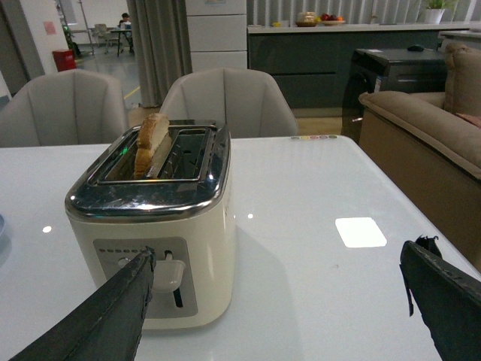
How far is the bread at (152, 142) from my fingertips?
It's 26.9 cm.
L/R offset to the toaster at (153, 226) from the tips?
Something like 8.4 cm to the left.
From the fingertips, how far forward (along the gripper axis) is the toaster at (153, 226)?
I'd say 12.6 cm.
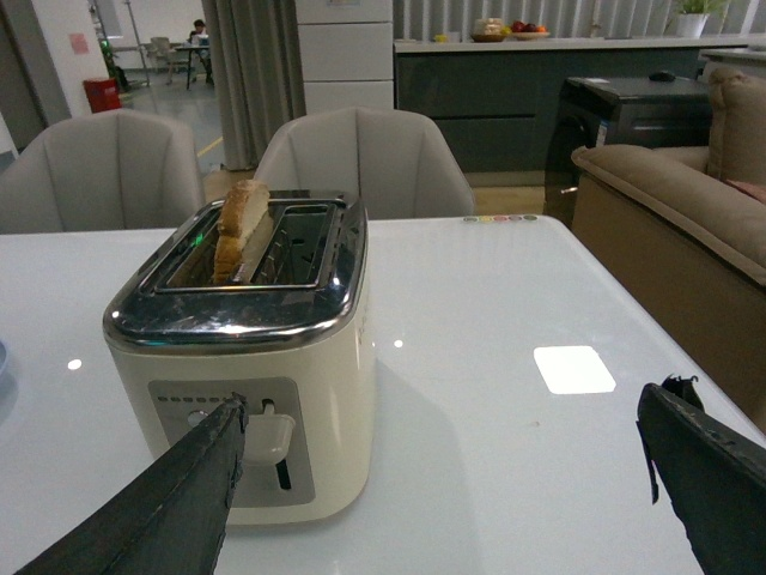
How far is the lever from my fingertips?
It's 18.0 cm.
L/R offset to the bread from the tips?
Something like 11.1 cm to the left.
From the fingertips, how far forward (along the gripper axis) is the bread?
I'd say 23.7 cm.
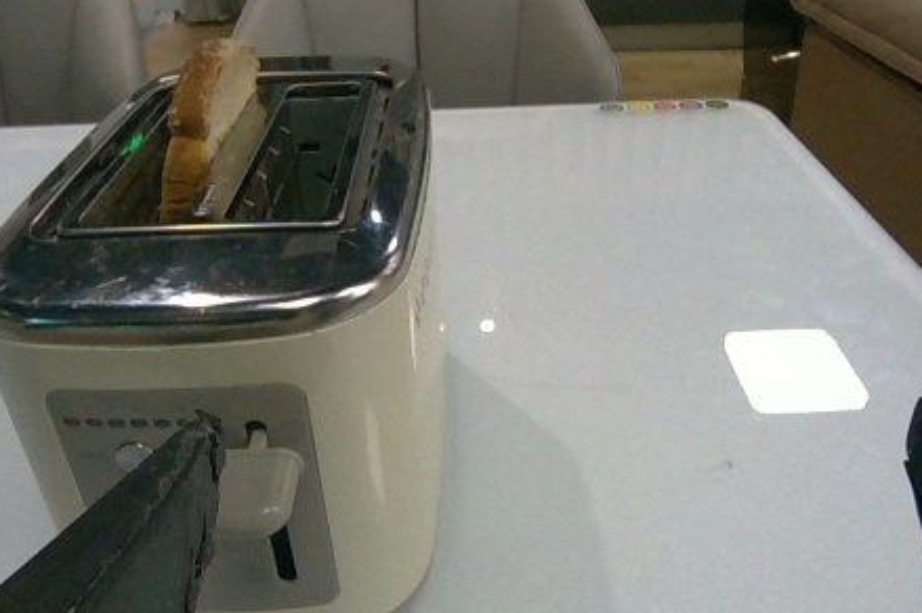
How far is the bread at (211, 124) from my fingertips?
It's 26.8 cm.
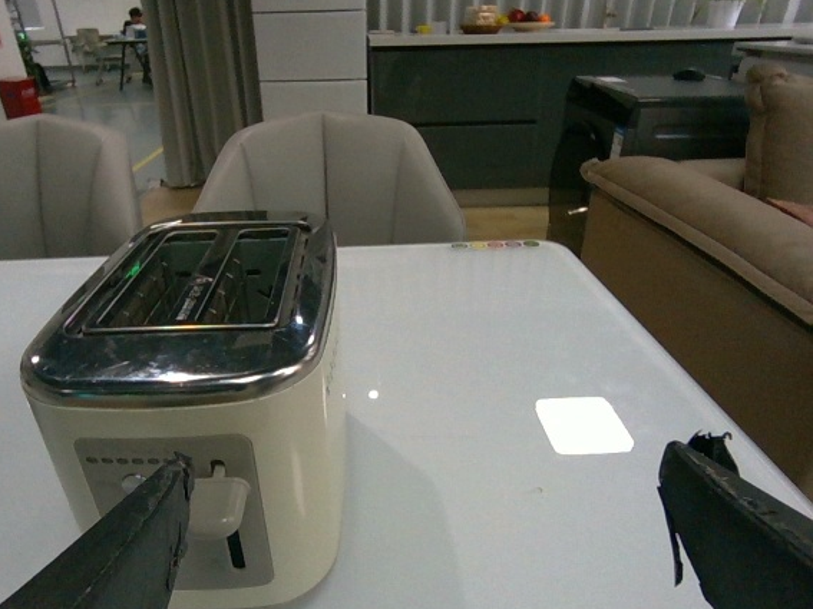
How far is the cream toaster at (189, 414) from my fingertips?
It's 17.5 cm.
